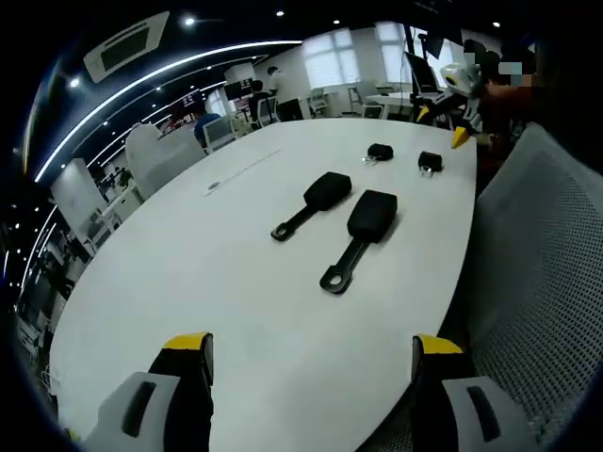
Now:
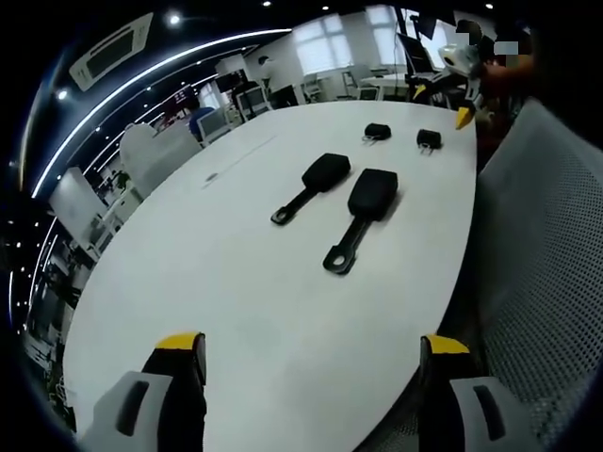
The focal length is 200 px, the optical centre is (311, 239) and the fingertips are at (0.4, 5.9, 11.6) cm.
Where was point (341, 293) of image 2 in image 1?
[337, 312]
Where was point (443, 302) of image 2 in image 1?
[438, 319]
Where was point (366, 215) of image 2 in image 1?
[365, 236]
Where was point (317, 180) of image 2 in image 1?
[318, 198]
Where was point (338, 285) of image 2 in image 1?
[334, 304]
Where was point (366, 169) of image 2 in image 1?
[367, 191]
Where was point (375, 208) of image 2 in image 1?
[373, 230]
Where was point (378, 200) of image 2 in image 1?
[377, 222]
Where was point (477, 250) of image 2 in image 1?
[472, 276]
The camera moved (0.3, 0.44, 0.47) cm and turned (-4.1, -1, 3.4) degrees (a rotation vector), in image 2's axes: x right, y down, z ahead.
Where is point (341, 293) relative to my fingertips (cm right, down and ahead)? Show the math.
Match in image 1: (337, 312)
Lens distortion: small
With the camera's turn undone = (337, 312) rotated by (4.1, 1, -3.4) degrees = (344, 295)
Shift in x = 344 - 341 = 3 px, too small to triangulate
Depth ≈ 18.6 cm
Right of the camera ≈ 2.9 cm
Down from the camera ≈ 5.2 cm
Offset = (right, down, depth) - fingertips = (2.9, 5.2, 18.6) - (0.4, 5.9, 11.6) = (2.5, -0.7, 7.0) cm
Between the fingers? no
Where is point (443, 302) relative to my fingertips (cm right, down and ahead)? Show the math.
Match in image 1: (438, 319)
Lens distortion: too large to triangulate
Depth ≈ 14.8 cm
Right of the camera ≈ 12.1 cm
Down from the camera ≈ 5.8 cm
Offset = (right, down, depth) - fingertips = (12.1, 5.8, 14.8) - (0.4, 5.9, 11.6) = (11.7, -0.1, 3.2) cm
Between the fingers? no
